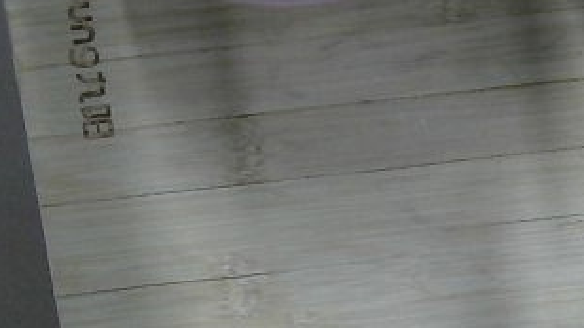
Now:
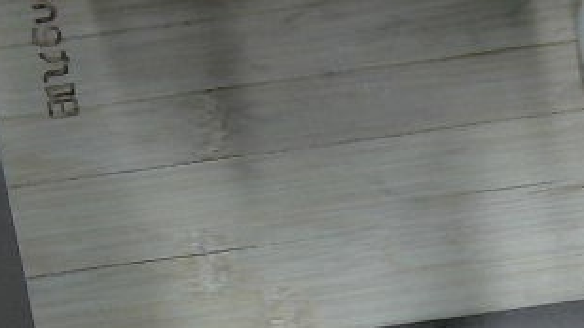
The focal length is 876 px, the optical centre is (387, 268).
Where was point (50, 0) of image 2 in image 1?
[88, 22]
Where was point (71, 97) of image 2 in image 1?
[106, 118]
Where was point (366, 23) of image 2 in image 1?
[403, 53]
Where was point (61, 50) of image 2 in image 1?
[98, 71]
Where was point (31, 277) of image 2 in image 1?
[60, 296]
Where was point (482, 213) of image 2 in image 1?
[512, 243]
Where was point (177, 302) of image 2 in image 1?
[206, 324]
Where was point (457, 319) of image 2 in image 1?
out of view
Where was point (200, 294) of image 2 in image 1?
[229, 317]
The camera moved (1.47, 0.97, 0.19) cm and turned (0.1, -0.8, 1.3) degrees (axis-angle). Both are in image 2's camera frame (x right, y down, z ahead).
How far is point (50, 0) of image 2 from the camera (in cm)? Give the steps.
Match in image 1: (88, 22)
Lens distortion: small
With the camera's turn undone = (88, 22) rotated by (-0.1, 0.8, -1.3) degrees = (96, 31)
Disparity in x = 96 − 50 = 46 px
Pixels from centre = 96 − 387 = -291 px
Depth = (focal length × move right − pixels from centre × move ahead) / disparity = (876 × 1.47 − (-291) × 0.19) / 46 = (1287.72 − (-55.29)) / 46 = 1343.01 / 46 = 29.2 cm
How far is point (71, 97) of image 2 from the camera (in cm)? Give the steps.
Match in image 1: (106, 118)
Lens distortion: small
With the camera's turn undone = (106, 118) rotated by (-0.1, 0.8, -1.3) degrees = (116, 126)
Disparity in x = 116 − 71 = 45 px
Pixels from centre = 116 − 387 = -271 px
Depth = (focal length × move right − pixels from centre × move ahead) / disparity = (876 × 1.47 − (-271) × 0.19) / 45 = (1287.72 − (-51.49)) / 45 = 1339.21 / 45 = 29.8 cm
